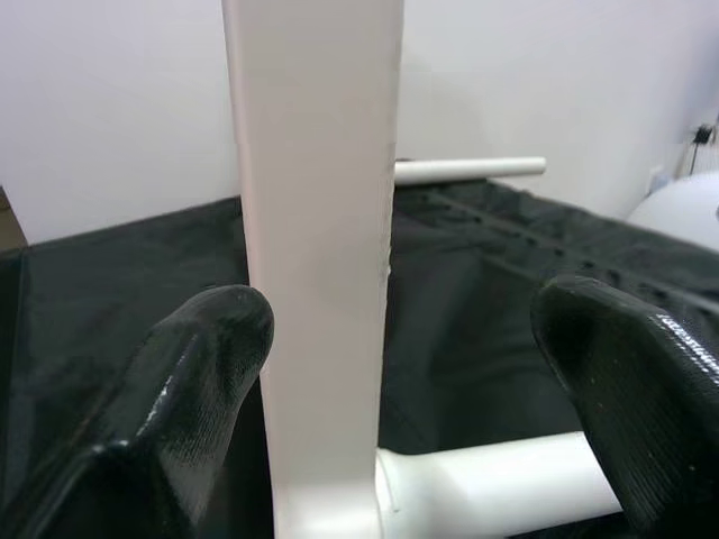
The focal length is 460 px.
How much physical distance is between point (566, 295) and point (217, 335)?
65 mm

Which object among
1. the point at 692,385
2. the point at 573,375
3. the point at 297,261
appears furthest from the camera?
the point at 297,261

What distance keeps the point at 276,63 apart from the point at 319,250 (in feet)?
0.17

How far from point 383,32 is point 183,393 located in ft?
0.31

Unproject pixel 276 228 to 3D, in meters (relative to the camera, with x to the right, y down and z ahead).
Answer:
(-0.024, -0.011, 0.129)

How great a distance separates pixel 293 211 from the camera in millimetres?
128

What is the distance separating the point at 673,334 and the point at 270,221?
0.316 feet

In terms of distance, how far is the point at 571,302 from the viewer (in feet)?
0.28

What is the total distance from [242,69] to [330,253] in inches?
2.11

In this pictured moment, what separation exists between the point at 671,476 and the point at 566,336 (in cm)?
3.1

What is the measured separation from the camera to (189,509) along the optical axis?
6.3cm

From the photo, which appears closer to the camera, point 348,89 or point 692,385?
point 692,385

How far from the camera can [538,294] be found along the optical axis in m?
0.10

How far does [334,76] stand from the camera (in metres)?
0.12

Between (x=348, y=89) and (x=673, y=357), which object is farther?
(x=348, y=89)

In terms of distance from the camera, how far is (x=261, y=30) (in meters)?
0.11

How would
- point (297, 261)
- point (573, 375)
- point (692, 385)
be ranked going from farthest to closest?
point (297, 261), point (573, 375), point (692, 385)

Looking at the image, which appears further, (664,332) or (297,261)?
(297,261)

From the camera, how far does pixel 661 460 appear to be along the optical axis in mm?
63

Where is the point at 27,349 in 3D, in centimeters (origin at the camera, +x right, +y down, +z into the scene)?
(-21.5, 5.2, 29.4)

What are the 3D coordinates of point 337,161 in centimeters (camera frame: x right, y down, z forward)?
(-0.7, -2.9, 12.5)

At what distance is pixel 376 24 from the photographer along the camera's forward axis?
110mm

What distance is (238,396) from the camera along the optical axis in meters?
0.09
